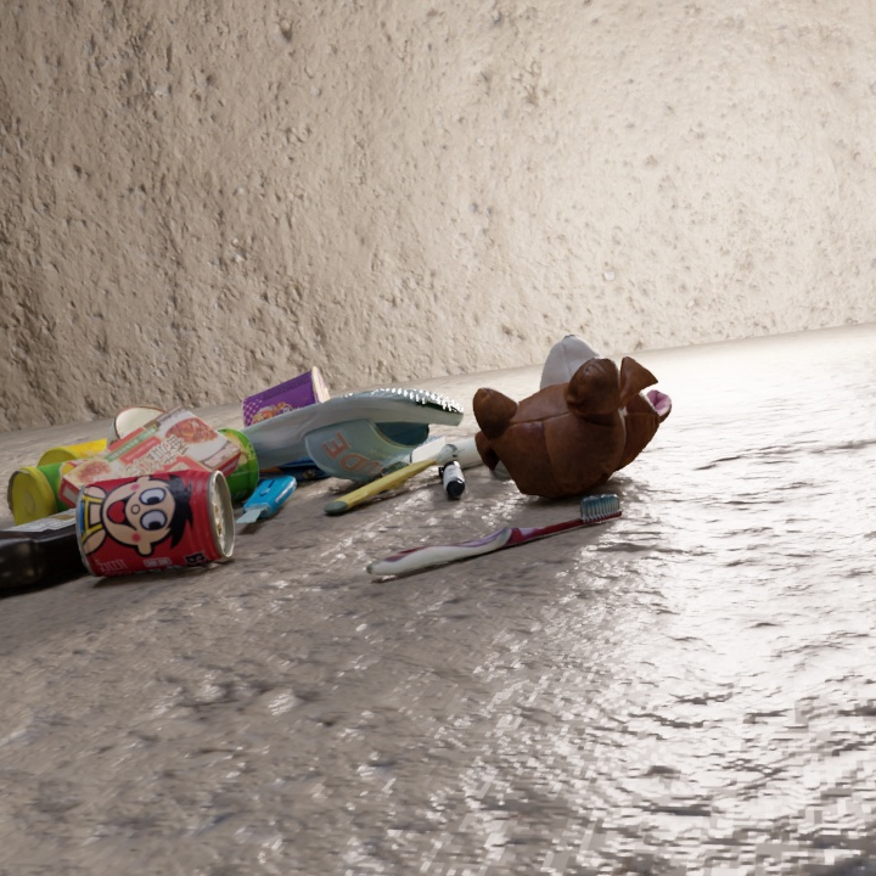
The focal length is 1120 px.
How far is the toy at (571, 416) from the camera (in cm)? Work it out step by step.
Edges: (489, 468), (649, 371)
Physical span across the view ~ 14.6 cm
Span in the image = sqrt((649 - 489)**2 + (468 - 371)**2) = 187 px
Depth = focal length * physical span / span in the image = 1120 * 14.6 / 187 = 87.4 cm
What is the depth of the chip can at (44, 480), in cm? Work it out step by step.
Edges: (7, 488), (257, 461)
Physical span across the view ~ 22.1 cm
Span in the image = sqrt((257 - 7)**2 + (488 - 461)**2) = 251 px
Depth = focal length * physical span / span in the image = 1120 * 22.1 / 251 = 98.6 cm
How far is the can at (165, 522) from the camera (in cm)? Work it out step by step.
Edges: (77, 532), (233, 512)
Physical span across the view ~ 10.7 cm
Span in the image = sqrt((233 - 77)**2 + (532 - 512)**2) = 157 px
Depth = focal length * physical span / span in the image = 1120 * 10.7 / 157 = 76.3 cm
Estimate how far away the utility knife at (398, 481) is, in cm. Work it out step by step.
Edges: (324, 509), (458, 451)
Physical span across the view ~ 12.5 cm
Span in the image = sqrt((458 - 324)**2 + (509 - 451)**2) = 146 px
Depth = focal length * physical span / span in the image = 1120 * 12.5 / 146 = 95.9 cm
